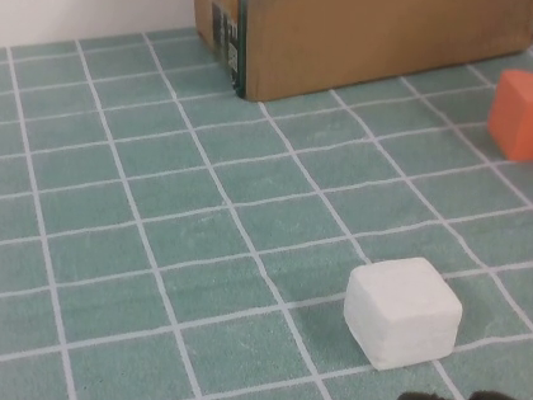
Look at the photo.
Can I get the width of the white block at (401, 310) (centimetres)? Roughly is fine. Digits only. 5
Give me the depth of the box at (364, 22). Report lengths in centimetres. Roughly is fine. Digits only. 47
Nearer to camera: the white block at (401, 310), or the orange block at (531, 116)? white block
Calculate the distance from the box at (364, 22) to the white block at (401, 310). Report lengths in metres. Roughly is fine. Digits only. 0.24
